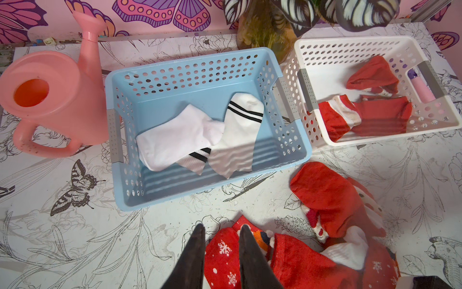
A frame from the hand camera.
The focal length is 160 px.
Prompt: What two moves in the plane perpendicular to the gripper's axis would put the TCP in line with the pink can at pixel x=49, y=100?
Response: Move the gripper 220mm left and 39mm up.

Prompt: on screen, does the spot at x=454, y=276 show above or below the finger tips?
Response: In the photo, the spot at x=454, y=276 is below the finger tips.

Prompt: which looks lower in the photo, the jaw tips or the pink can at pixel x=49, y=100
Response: The jaw tips are lower in the photo.

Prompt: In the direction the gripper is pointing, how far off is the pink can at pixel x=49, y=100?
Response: Estimated 143mm.

